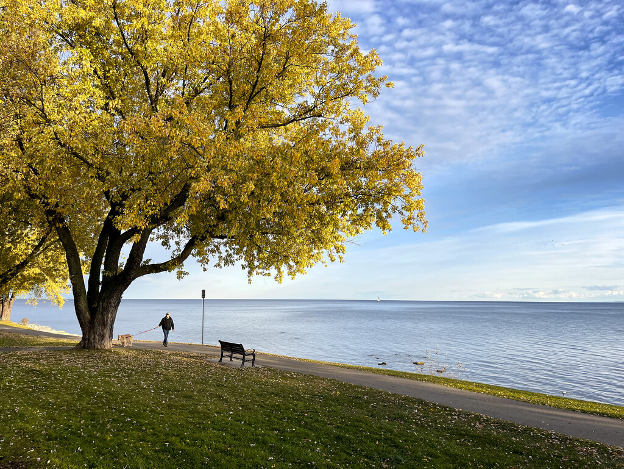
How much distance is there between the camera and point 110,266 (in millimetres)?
17375

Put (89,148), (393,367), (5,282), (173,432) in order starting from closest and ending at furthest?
(173,432), (89,148), (5,282), (393,367)

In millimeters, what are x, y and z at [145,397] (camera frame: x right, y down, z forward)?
(-4343, 4255, 10055)

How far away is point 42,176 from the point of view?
42.0 feet

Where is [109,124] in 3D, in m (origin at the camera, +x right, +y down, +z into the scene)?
(-7.13, -3.90, 13.58)

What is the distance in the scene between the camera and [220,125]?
51.1 feet

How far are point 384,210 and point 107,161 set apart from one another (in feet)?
32.2

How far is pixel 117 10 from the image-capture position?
14.3 meters

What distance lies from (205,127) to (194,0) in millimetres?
6837

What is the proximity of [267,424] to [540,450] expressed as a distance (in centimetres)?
610

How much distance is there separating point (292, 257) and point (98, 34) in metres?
11.6

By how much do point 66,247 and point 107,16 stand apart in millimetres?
9582

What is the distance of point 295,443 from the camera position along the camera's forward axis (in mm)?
7855

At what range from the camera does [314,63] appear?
1541 centimetres

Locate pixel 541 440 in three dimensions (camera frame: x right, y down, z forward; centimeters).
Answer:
(547, 491, 917)

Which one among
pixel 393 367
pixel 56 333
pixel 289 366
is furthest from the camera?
pixel 56 333

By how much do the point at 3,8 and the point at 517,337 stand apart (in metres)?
62.9

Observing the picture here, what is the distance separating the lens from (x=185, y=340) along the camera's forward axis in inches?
1800

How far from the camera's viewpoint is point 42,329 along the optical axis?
134 feet

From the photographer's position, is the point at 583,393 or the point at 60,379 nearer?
the point at 60,379

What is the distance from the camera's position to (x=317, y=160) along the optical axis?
43.0 ft

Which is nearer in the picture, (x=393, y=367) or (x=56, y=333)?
(x=393, y=367)

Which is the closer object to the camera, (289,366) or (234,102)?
(234,102)
